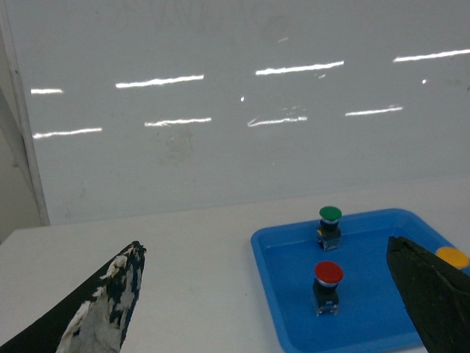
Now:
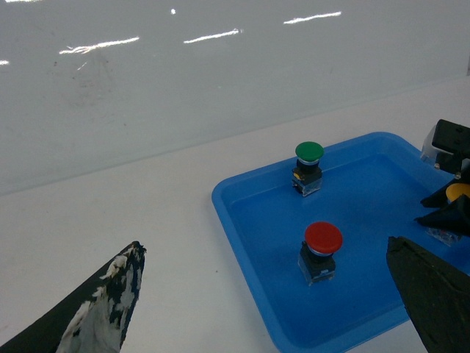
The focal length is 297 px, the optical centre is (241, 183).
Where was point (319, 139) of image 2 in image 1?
[345, 209]
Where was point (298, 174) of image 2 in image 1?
[321, 231]
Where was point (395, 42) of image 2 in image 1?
[420, 139]
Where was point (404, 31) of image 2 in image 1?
[428, 131]
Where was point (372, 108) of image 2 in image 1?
[398, 190]
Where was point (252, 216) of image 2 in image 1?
[281, 259]
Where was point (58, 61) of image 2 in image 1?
[160, 132]
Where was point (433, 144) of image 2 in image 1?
moved
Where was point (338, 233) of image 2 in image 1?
[341, 271]
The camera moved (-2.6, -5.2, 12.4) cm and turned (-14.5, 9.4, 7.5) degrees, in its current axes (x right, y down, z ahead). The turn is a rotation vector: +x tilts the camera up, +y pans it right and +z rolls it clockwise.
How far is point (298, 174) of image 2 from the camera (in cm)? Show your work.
Same point in image 1: (321, 231)
Lens distortion: small
Corrected for the turn = (321, 231) rotated by (14.5, -9.4, -7.5) degrees = (271, 148)
Disparity in x = 271 - 298 = -27 px
Pixels from centre = 271 - 241 = 30 px
Depth = (focal length × move right - pixels from centre × move ahead) / disparity = (297 × (-2.6) - 30 × 12.4) / (-27) = (-772.2 - 372) / (-27) = -1144.2 / (-27) = 42.4 cm
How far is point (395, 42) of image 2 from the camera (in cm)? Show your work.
Same point in image 1: (420, 139)
Lens distortion: small
Corrected for the turn = (420, 139) rotated by (14.5, -9.4, -7.5) degrees = (358, 44)
Disparity in x = 358 - 395 = -37 px
Pixels from centre = 358 - 241 = 117 px
Depth = (focal length × move right - pixels from centre × move ahead) / disparity = (297 × (-2.6) - 117 × 12.4) / (-37) = (-772.2 - 1450.8) / (-37) = -2223 / (-37) = 60.1 cm
